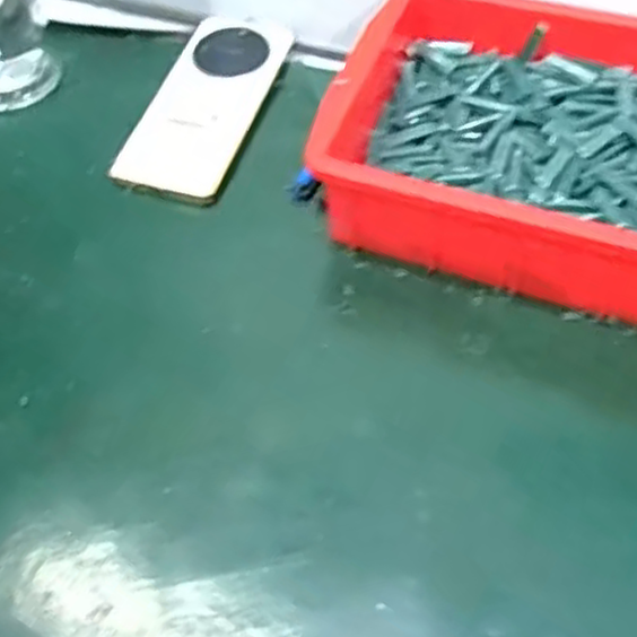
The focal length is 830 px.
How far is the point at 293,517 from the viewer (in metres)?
0.407

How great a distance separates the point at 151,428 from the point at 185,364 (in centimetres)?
4.0

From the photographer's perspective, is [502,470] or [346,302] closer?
[502,470]

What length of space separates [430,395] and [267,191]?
17.6 cm

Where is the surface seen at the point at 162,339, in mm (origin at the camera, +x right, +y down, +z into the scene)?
(-87, 11, 463)

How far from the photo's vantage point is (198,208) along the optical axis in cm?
51.8

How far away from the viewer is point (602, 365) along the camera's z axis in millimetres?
441

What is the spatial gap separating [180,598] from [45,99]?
0.375 m

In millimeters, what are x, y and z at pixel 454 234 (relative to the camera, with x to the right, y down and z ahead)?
(72, -45, 441)

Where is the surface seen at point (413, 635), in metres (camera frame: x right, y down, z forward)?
(0.040, 0.134, 0.372)

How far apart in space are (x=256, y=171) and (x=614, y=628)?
324 mm

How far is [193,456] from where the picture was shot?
1.404 ft

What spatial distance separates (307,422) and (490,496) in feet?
0.314

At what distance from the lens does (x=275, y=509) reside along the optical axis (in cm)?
41.0

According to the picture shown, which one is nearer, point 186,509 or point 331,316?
point 186,509

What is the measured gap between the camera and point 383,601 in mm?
379

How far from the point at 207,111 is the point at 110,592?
1.036 ft

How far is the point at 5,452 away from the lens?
42.2 cm

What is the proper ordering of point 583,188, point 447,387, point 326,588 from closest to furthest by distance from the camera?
point 326,588, point 447,387, point 583,188

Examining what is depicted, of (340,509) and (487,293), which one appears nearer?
(340,509)

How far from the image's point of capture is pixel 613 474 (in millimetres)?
405

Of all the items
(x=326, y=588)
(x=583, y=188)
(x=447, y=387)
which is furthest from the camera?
(x=583, y=188)

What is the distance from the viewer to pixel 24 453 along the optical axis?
1.391ft
